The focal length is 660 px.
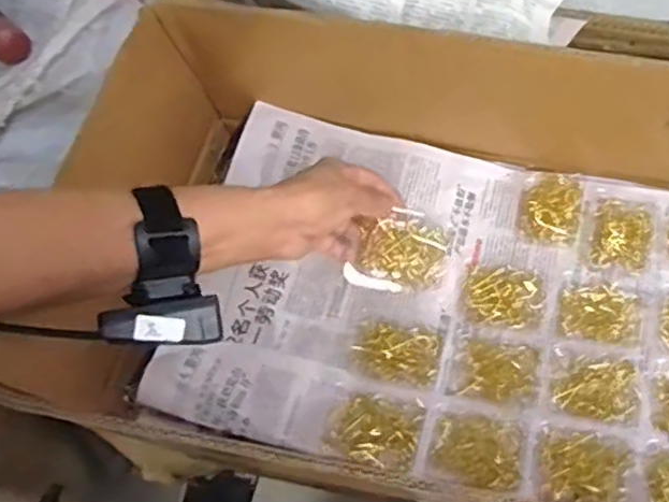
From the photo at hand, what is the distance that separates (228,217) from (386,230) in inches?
5.93

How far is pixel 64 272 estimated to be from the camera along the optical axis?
1.333 ft

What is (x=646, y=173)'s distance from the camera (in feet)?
1.882

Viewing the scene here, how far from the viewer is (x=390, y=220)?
0.555 metres

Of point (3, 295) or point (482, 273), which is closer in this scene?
point (3, 295)

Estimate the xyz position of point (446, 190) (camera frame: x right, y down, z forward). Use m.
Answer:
(0.108, -0.056, 0.611)

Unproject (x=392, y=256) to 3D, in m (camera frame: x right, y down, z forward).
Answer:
(0.053, 0.005, 0.552)

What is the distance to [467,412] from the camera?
0.523m

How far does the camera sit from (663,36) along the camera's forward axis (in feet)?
1.839

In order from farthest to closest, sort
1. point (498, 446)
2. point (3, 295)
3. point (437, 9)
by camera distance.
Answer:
point (437, 9) → point (498, 446) → point (3, 295)

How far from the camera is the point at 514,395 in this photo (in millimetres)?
517

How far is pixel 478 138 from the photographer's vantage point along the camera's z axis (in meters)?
0.626

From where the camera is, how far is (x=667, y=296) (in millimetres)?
521

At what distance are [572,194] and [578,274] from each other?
0.250 ft

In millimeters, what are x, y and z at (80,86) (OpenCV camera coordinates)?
(-183, -124, 552)

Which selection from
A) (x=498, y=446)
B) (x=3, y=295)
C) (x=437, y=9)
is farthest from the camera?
(x=437, y=9)

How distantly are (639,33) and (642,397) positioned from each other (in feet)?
1.080

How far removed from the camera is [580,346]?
20.56 inches

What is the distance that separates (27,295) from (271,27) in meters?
0.287

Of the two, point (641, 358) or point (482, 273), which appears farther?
point (482, 273)

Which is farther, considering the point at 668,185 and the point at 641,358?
the point at 668,185

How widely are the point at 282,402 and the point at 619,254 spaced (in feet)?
1.023

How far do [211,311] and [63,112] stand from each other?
8.83 inches
